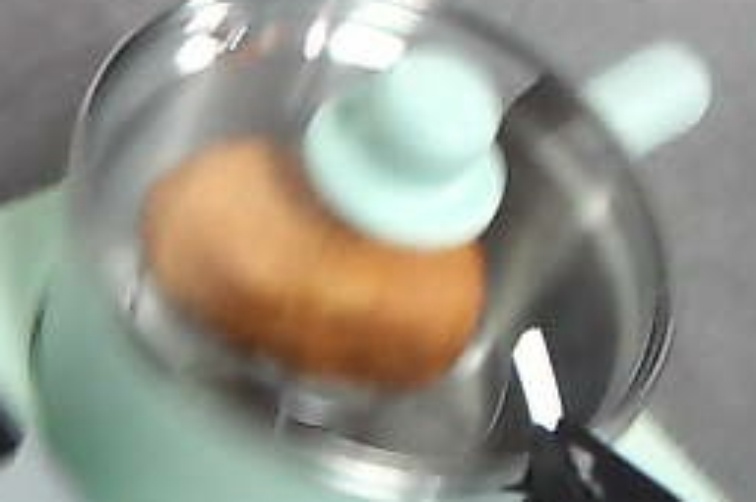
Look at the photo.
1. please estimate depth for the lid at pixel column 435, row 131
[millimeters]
The lid at pixel column 435, row 131 has a depth from the camera of 303 millimeters.
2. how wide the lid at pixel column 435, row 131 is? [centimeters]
In reality, the lid at pixel column 435, row 131 is 15.4 centimeters wide.
